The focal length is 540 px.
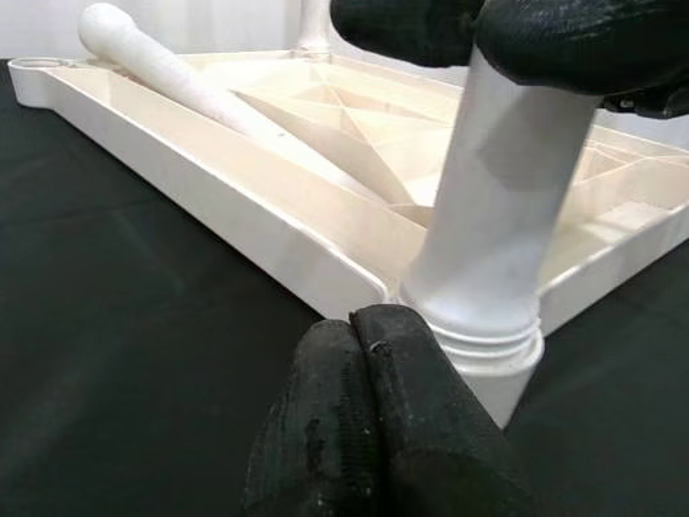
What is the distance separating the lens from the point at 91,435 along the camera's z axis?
178 mm

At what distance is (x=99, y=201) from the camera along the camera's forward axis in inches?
12.52

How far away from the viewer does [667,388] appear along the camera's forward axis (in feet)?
0.753

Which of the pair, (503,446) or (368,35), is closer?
(503,446)

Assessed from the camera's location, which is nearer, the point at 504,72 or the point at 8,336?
the point at 504,72

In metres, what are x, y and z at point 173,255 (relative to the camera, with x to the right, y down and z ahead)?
(-0.087, -0.001, 0.273)

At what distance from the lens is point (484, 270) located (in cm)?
15.7

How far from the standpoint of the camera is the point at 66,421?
0.599ft

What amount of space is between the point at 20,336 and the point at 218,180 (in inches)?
4.14

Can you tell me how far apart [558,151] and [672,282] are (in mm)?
225

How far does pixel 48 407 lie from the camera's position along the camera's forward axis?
0.187m

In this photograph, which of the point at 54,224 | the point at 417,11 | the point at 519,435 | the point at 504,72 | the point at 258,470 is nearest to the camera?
the point at 258,470

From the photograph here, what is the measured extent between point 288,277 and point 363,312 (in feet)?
0.440

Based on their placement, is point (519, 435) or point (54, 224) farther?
point (54, 224)

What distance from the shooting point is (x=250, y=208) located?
0.230 meters

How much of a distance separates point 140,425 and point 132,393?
17mm

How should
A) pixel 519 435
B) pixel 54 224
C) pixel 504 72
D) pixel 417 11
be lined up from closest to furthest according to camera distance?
pixel 504 72
pixel 417 11
pixel 519 435
pixel 54 224

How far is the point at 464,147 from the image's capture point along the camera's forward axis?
0.479 ft

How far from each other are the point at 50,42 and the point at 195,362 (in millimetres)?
575

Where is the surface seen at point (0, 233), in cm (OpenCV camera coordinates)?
(-18.3, -1.3, 28.1)

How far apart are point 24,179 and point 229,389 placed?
9.10 inches

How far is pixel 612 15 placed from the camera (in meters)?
0.083

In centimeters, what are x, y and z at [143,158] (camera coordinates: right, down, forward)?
(-11.4, -5.7, 30.6)
